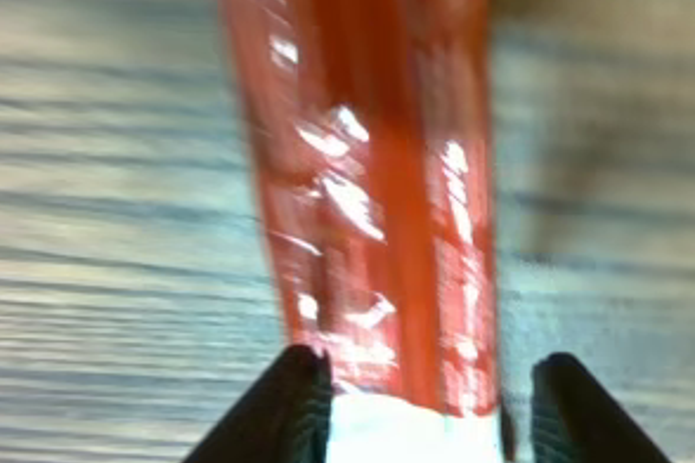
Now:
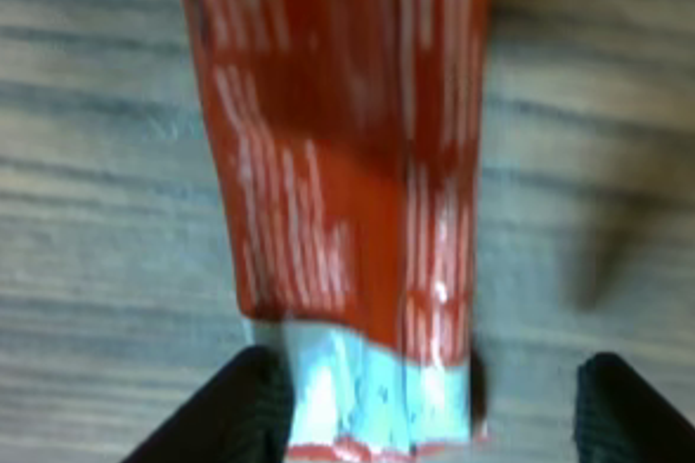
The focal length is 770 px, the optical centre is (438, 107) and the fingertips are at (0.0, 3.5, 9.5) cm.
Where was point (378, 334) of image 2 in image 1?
[418, 396]
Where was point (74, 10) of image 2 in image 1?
[152, 141]
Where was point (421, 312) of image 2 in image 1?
[455, 371]
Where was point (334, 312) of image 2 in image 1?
[380, 382]
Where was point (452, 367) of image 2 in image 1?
[483, 418]
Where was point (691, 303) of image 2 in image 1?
[683, 355]
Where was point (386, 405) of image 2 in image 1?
[425, 458]
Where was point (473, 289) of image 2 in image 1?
[498, 349]
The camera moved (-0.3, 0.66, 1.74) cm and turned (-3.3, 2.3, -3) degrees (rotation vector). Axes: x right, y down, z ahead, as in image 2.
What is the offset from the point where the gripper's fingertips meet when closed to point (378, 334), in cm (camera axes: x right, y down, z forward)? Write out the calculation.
Match in image 1: (418, 396)
Lens distortion: small
Corrected for the turn = (418, 396) rotated by (3.3, -2.3, 3) degrees = (374, 345)
Disparity in y = 345 - 334 = 11 px
Pixels from centre = 345 - 107 = 238 px
Depth = (focal length * move down - pixels from centre * move ahead) / disparity = (770 * 0.66 - 238 * 1.74) / 11 = (508.2 - 414.12) / 11 = 94.08 / 11 = 8.6 cm
Right of the camera = (x - centre x) * depth / focal length = (378 - 438) * 8.6 / 770 = -0.7 cm
Down from the camera = (y - centre y) * depth / focal length = (334 - 107) * 8.6 / 770 = 2.5 cm
Offset = (right, down, depth) - fingertips = (-0.7, 2.5, 8.6) - (0.0, 3.5, 9.5) = (-0.7, -1.0, -0.9) cm
Between the fingers? maybe
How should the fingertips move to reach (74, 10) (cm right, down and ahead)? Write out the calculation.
Match in image 1: (152, 141)
Lens distortion: small
Corrected for the turn = (152, 141) rotated by (3.3, -2.3, 3) degrees = (116, 81)
Disparity in y = 81 - 10 = 71 px
Pixels from centre = 81 - 107 = -26 px
Depth = (focal length * move down - pixels from centre * move ahead) / disparity = (770 * 0.66 - (-26) * 1.74) / 71 = (508.2 - (-45.24)) / 71 = 553.44 / 71 = 7.8 cm
Right of the camera = (x - centre x) * depth / focal length = (74 - 438) * 7.8 / 770 = -3.7 cm
Down from the camera = (y - centre y) * depth / focal length = (10 - 107) * 7.8 / 770 = -1.0 cm
Offset = (right, down, depth) - fingertips = (-3.7, -1.0, 7.8) - (0.0, 3.5, 9.5) = (-3.7, -4.5, -1.7) cm
Between the fingers? no
